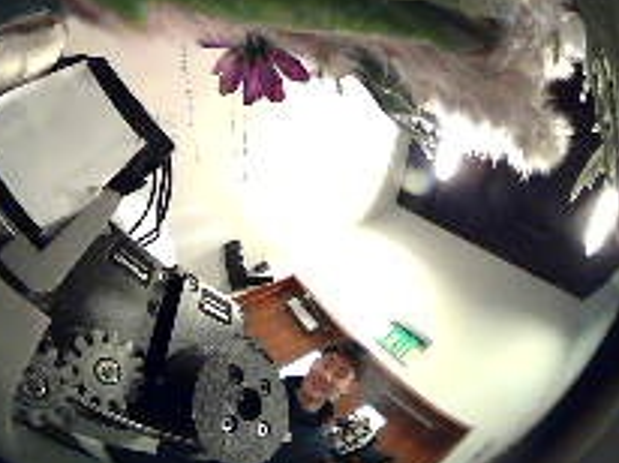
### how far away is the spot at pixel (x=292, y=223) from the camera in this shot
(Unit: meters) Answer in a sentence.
The distance from the camera to the spot at pixel (x=292, y=223) is 1.57 m.

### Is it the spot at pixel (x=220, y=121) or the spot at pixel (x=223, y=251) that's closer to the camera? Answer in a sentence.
Comparing how far the spot at pixel (x=220, y=121) and the spot at pixel (x=223, y=251) are from the camera, the nearer is the spot at pixel (x=220, y=121).

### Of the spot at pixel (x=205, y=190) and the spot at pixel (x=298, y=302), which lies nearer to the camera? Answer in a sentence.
Of the spot at pixel (x=205, y=190) and the spot at pixel (x=298, y=302), the one in front from the camera's view is the spot at pixel (x=205, y=190).

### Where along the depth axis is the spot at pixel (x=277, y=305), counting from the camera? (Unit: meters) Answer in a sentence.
The spot at pixel (x=277, y=305) is at a depth of 1.63 m.

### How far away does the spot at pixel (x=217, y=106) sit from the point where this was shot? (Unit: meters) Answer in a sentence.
The spot at pixel (x=217, y=106) lies at roughly 0.85 m from the camera.

